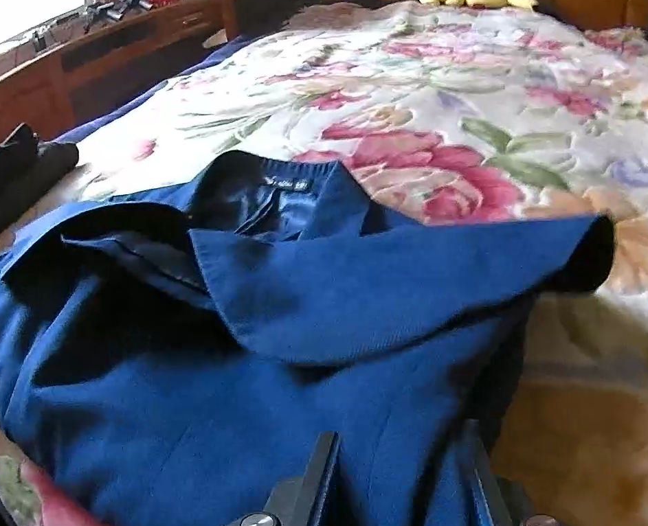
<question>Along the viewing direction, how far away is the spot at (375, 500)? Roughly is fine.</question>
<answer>9 cm</answer>
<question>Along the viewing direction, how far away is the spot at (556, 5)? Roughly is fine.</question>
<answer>130 cm</answer>
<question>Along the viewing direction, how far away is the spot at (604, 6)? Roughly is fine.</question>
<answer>121 cm</answer>
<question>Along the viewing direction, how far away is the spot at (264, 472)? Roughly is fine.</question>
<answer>13 cm</answer>
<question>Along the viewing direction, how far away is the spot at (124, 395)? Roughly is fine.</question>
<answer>17 cm</answer>
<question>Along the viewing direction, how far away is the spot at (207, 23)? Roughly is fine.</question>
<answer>167 cm</answer>
